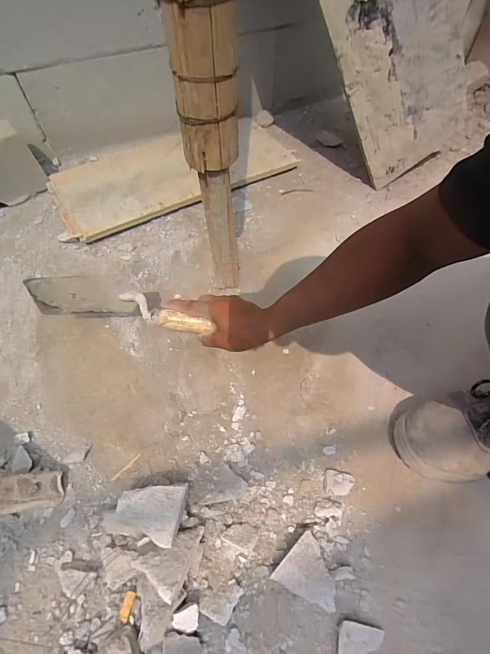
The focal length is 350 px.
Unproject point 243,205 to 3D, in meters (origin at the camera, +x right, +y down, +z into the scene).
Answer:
(-0.003, -0.276, 0.787)

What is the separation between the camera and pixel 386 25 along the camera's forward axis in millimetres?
623

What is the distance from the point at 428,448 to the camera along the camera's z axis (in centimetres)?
43.1

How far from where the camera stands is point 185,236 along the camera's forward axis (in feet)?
2.431

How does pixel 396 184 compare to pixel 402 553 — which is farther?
pixel 396 184

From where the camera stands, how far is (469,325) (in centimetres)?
57.9

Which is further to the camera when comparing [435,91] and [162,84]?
[162,84]

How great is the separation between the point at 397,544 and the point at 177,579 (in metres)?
0.257

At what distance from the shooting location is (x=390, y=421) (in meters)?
0.499

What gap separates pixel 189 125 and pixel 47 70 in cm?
66.5

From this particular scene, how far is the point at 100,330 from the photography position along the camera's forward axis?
61.1cm

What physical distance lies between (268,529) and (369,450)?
172 millimetres

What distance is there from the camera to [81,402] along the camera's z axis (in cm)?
52.9

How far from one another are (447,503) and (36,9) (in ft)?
3.991

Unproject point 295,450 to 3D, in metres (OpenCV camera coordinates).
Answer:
(0.069, 0.169, 0.477)

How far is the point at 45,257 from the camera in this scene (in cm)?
72.1

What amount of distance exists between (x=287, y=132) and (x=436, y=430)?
2.945 feet

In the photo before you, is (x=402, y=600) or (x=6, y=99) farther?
(x=6, y=99)

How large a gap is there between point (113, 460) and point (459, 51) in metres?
0.977

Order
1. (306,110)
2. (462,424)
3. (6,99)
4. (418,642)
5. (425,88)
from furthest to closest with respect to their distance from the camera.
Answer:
(306,110), (6,99), (425,88), (462,424), (418,642)

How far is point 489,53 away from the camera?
1.090 meters

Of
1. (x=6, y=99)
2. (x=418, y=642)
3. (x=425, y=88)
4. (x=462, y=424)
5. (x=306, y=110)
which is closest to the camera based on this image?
(x=418, y=642)

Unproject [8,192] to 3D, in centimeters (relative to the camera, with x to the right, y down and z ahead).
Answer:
(-54.9, -31.3, 80.6)
